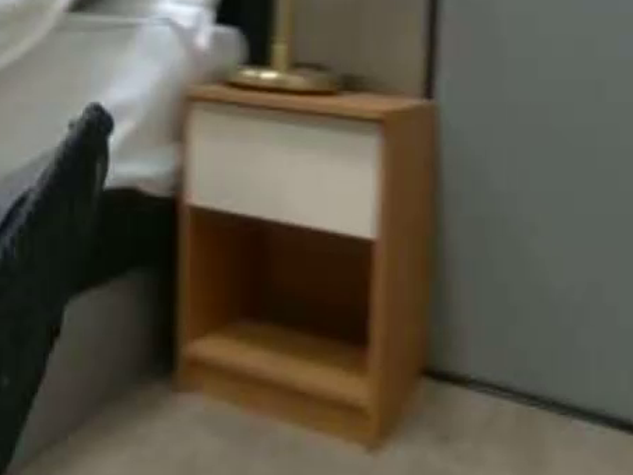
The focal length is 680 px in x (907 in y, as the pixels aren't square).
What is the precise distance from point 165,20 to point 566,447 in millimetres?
850

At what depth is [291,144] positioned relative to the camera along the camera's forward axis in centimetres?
106.5

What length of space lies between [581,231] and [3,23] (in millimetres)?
926

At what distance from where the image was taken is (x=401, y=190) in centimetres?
108.7

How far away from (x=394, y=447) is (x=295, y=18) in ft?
2.15

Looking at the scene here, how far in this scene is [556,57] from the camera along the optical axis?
114.9 centimetres

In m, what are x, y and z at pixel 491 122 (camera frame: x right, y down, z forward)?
(0.315, -0.157, 1.216)

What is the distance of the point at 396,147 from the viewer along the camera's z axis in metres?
1.04

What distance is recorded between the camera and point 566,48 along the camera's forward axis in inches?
44.85

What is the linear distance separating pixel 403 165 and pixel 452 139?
0.678ft

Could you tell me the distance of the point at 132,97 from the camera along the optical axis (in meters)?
1.07

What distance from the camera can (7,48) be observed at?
0.85 metres

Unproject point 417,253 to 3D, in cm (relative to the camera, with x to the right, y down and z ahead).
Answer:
(17.8, 2.0, 121.6)

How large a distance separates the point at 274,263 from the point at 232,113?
1.214ft

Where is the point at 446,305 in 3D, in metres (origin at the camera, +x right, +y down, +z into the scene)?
(0.246, 0.095, 1.301)

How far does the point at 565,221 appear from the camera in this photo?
1.18 m

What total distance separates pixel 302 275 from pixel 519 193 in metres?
0.45

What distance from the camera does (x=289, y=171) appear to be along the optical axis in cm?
107.2
